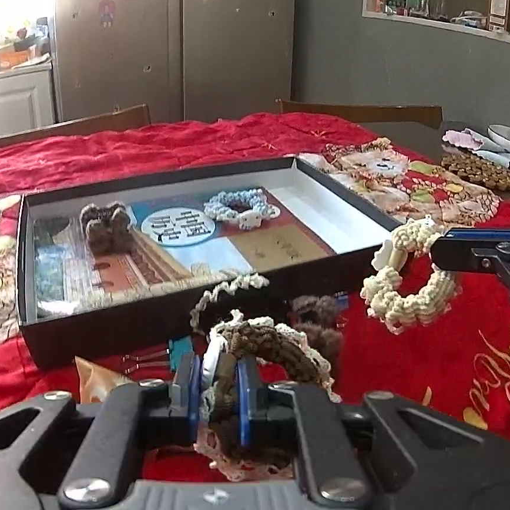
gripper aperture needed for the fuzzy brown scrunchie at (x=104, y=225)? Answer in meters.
around 0.043 meters
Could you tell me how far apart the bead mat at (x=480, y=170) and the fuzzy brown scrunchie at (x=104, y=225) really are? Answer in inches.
around 25.2 inches
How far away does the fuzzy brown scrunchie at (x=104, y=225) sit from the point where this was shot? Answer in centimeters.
around 37.2 centimeters
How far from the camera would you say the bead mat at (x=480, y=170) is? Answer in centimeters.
around 65.8 centimeters
